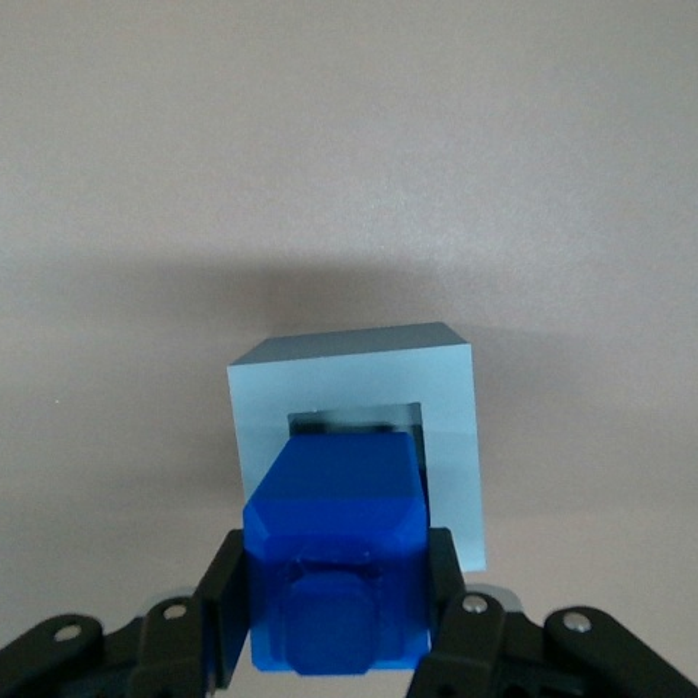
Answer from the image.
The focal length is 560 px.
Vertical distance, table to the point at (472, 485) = 8.0 centimeters
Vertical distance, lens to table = 27.9 centimeters
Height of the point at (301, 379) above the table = 7.8 centimeters
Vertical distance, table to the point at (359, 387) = 7.8 centimeters
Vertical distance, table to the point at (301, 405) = 7.8 centimeters
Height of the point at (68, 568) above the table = 0.0 centimeters
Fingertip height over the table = 13.3 centimeters
